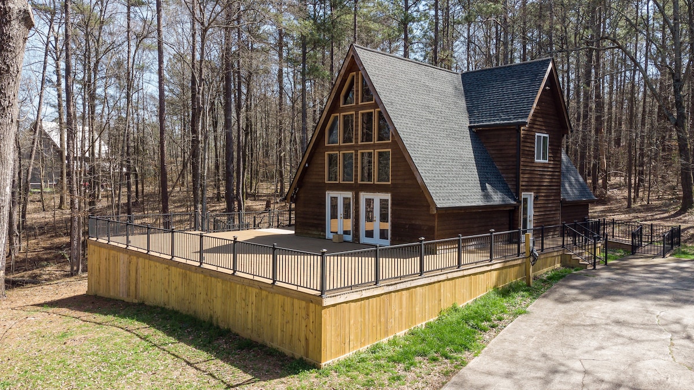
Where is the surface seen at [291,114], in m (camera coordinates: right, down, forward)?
(-4.49, -6.59, 36.59)

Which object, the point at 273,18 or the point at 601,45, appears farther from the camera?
the point at 601,45

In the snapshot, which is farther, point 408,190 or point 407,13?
point 407,13

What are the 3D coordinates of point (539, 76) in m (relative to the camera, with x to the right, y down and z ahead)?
(7.88, -4.84, 18.38)

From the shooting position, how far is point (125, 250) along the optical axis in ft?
52.5

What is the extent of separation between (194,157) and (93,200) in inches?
323

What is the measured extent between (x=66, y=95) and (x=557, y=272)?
23.3m

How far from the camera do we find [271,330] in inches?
398

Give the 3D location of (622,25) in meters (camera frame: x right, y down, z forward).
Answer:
(19.99, -12.33, 32.62)

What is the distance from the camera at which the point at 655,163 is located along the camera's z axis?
33438mm

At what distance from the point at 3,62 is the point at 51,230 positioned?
98.3ft

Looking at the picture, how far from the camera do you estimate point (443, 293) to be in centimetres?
1134

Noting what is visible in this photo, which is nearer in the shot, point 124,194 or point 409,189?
point 409,189

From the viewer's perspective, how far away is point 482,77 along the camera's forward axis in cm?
2059

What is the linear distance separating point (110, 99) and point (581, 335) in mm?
36731

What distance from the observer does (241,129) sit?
1252 inches

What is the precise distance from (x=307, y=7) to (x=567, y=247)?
68.7ft

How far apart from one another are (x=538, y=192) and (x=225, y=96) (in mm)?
18966

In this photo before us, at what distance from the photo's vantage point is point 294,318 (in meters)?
9.47

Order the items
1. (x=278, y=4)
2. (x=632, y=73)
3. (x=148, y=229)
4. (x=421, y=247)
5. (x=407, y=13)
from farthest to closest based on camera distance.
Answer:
(x=632, y=73), (x=407, y=13), (x=278, y=4), (x=148, y=229), (x=421, y=247)

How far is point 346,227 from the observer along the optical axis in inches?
687

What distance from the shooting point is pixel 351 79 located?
56.2 feet

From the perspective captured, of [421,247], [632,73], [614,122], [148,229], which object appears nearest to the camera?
[421,247]
